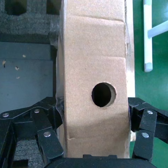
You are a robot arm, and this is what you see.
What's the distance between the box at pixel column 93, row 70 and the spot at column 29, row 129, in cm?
6.4 cm

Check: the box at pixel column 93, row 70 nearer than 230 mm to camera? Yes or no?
yes

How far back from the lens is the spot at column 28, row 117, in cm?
11.0 cm

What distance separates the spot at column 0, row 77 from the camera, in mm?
379 mm

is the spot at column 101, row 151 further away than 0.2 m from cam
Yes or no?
no

